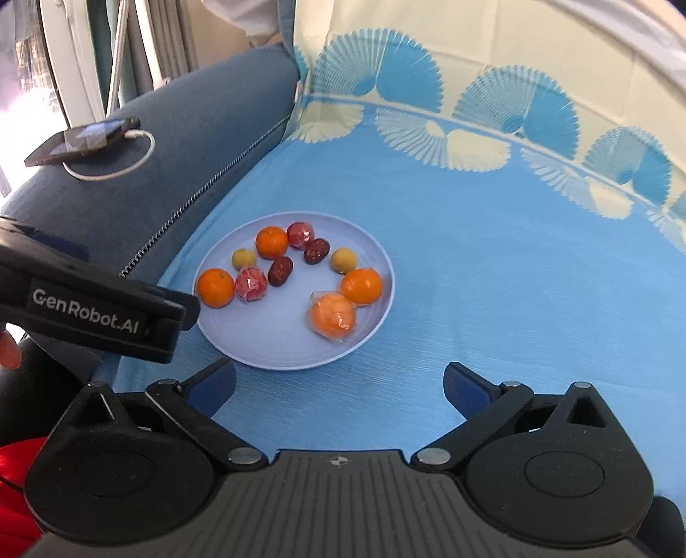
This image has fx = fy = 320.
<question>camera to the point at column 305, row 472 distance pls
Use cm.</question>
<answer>5.3 cm</answer>
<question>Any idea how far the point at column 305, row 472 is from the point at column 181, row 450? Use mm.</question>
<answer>27 mm</answer>
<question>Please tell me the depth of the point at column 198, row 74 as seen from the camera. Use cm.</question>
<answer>41.6 cm</answer>
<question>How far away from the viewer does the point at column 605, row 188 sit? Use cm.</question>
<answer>48.2 cm</answer>
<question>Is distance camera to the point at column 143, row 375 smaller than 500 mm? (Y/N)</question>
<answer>Y</answer>
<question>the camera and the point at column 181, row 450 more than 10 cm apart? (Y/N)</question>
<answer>N</answer>
